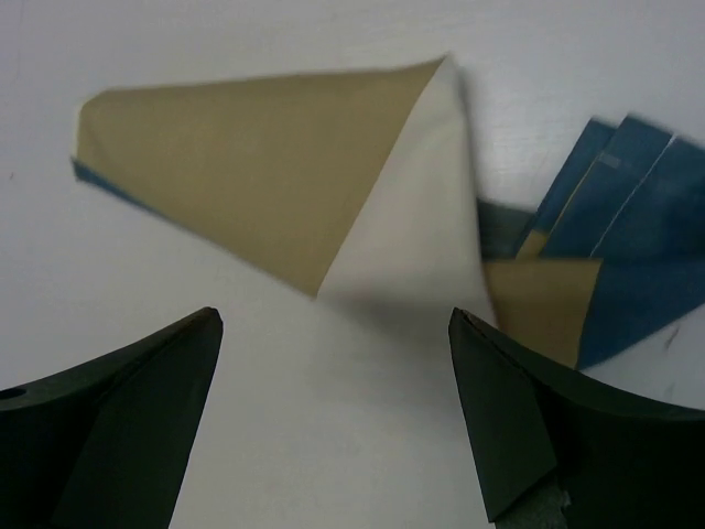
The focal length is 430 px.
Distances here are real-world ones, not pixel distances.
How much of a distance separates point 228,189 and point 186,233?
0.065 meters

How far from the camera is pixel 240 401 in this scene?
0.285 m

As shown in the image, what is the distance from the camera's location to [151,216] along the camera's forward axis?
0.943 feet

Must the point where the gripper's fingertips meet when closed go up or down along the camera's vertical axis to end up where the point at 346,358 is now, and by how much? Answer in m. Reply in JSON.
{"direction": "down", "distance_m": 0.035}

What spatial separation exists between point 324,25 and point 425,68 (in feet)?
0.246

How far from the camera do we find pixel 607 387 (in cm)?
8.4

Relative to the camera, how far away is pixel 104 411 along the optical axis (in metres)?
0.079

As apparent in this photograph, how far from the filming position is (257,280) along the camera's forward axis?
0.267m

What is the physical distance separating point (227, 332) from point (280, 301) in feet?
0.152

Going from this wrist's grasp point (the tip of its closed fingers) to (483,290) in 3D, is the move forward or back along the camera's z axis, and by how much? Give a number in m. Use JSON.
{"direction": "forward", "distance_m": 0.043}

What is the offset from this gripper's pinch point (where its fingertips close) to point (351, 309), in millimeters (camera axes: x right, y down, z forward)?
(6, 4, 82)

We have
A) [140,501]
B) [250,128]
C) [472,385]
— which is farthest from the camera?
[250,128]

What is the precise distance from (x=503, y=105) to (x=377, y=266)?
0.098 m

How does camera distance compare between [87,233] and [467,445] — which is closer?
[467,445]

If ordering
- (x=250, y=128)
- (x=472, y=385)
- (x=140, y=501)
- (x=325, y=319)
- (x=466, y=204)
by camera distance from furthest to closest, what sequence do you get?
(x=325, y=319)
(x=250, y=128)
(x=466, y=204)
(x=472, y=385)
(x=140, y=501)

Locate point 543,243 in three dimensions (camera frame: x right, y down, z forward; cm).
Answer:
(8.9, -1.3, 20.0)

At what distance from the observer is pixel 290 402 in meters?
0.272

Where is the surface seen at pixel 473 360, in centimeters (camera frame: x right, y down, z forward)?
(3.4, 2.6, 12.3)

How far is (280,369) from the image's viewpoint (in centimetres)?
27.1

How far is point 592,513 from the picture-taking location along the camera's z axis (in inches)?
2.64

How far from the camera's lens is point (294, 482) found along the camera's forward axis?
28.0 cm

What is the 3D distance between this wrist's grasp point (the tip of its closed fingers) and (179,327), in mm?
51

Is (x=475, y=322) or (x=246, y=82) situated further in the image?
(x=246, y=82)

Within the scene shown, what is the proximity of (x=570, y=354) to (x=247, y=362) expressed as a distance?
18.8 cm

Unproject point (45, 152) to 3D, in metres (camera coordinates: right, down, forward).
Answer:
(-0.226, -0.087, 0.313)

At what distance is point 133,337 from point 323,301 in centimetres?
16.5
